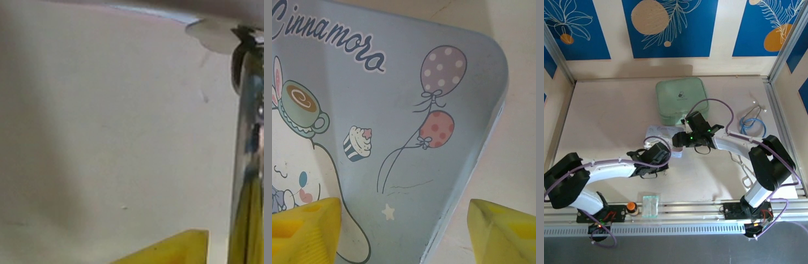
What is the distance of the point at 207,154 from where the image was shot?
0.113m

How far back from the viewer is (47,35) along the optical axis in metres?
0.101

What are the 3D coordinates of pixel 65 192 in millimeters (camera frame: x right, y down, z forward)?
(-13, 12, 108)

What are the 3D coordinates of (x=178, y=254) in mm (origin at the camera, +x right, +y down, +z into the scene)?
(8, 19, 85)

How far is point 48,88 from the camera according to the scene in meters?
0.103

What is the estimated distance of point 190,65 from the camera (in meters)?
0.108

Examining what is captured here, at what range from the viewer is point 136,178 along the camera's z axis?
0.111 meters

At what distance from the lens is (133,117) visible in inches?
4.25

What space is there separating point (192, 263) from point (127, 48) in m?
0.045

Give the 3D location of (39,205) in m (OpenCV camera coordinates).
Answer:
(-0.017, 0.014, 0.108)

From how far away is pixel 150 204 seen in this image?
112 millimetres

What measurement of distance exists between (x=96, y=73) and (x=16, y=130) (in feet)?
0.060

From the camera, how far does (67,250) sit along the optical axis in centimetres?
11.1

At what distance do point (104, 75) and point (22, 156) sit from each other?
0.072ft

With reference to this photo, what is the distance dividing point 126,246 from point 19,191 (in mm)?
25

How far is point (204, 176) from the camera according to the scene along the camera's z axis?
0.374ft

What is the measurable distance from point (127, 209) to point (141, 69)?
29 millimetres
